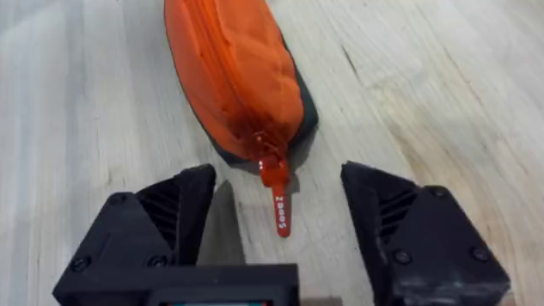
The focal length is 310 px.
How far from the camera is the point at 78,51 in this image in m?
0.32

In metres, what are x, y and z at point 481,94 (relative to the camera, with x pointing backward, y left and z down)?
(-0.211, -0.143, -0.040)

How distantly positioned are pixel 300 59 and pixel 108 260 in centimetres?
19.8

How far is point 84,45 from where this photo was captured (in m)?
0.32

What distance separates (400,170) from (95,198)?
226 mm

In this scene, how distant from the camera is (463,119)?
20.7 cm

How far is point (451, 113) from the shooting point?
0.21 m

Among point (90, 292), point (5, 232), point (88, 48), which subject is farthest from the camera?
point (88, 48)

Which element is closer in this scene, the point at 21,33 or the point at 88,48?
the point at 88,48

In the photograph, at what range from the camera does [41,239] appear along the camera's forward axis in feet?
0.80

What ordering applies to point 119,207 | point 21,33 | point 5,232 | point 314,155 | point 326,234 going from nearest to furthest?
point 119,207, point 326,234, point 314,155, point 5,232, point 21,33

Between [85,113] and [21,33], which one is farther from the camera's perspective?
[21,33]

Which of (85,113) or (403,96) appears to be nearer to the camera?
(403,96)

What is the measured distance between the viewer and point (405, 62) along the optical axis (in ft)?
0.76

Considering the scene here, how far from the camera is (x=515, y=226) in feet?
0.58

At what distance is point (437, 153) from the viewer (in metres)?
0.20

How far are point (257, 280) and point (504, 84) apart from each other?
0.705 ft

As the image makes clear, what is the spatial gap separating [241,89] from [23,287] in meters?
0.22

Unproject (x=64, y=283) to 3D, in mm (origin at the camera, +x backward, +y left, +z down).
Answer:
(-108, 70, 44)

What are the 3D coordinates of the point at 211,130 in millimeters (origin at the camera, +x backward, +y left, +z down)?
(-195, 37, -14)

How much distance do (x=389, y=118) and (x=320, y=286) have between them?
121 mm

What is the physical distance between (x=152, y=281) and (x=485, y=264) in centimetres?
11.4

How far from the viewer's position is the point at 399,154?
0.21 metres
